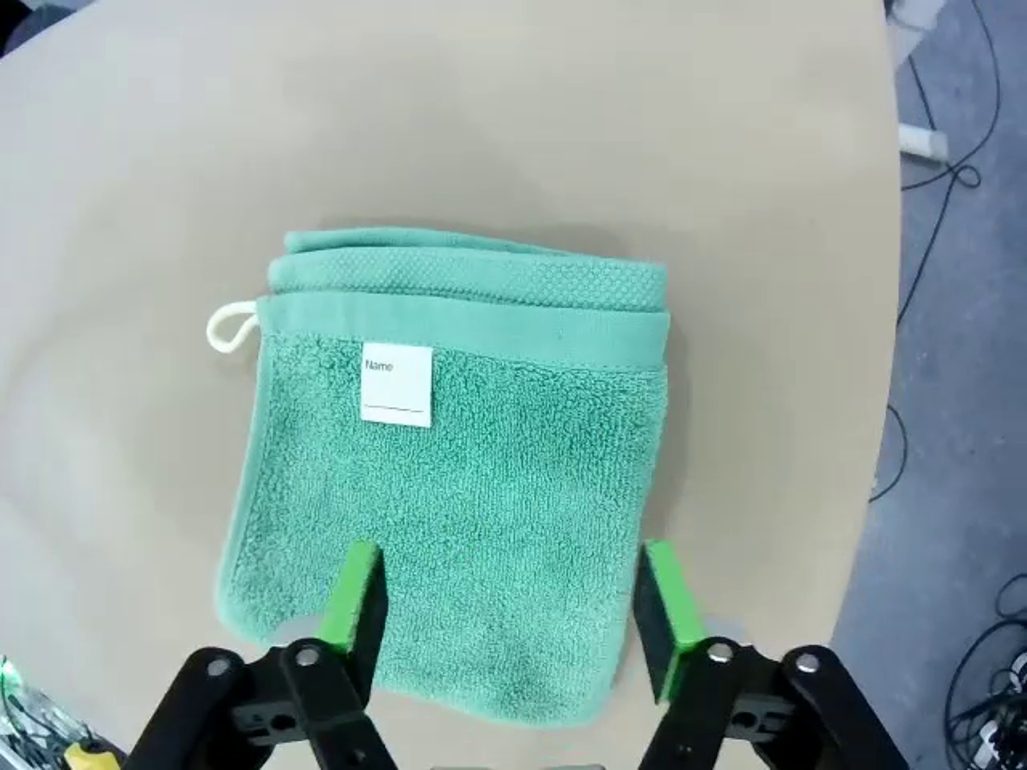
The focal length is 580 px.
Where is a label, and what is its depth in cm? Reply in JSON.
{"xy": [397, 384], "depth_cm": 21.7}
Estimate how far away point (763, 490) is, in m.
0.21
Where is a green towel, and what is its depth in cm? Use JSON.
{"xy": [458, 482], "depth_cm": 21.2}
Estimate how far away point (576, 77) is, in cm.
21.7
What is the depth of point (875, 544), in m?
1.02
